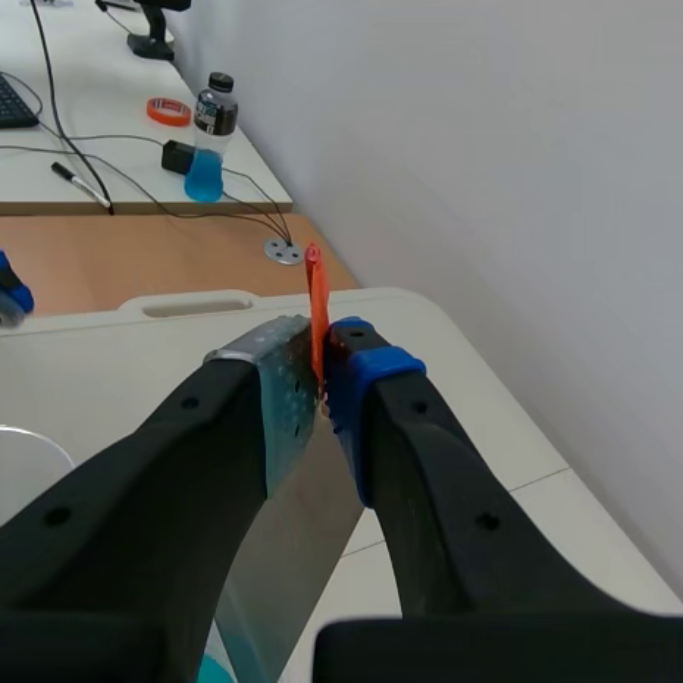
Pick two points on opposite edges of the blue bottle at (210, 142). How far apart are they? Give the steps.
True size ≈ 22.1 cm
Edge pixels: (201, 201), (222, 74)
Size in the image = √((222 − 201)² + (201 − 74)²) = 129 px
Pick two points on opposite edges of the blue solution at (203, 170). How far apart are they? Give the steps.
True size ≈ 9.1 cm
Edge pixels: (203, 149), (203, 201)
Size in the image = 201 − 149 = 52 px
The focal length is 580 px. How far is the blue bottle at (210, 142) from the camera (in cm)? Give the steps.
Distance from the camera = focal length × true size ÷ size in the image = 580 × 22.1 ÷ 129 = 99.4 cm
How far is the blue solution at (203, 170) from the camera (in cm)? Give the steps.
Distance from the camera = focal length × true size ÷ size in the image = 580 × 9.1 ÷ 52 = 101.5 cm
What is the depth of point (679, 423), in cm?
58.6
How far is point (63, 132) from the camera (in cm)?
102.3
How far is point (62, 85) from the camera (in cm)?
114.6
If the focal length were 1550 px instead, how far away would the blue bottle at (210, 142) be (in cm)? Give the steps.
Distance from the camera = focal length × true size ÷ size in the image = 1550 × 22.1 ÷ 129 = 265.5 cm
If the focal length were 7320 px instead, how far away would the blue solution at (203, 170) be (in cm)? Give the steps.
Distance from the camera = focal length × true size ÷ size in the image = 7320 × 9.1 ÷ 52 = 1281.0 cm
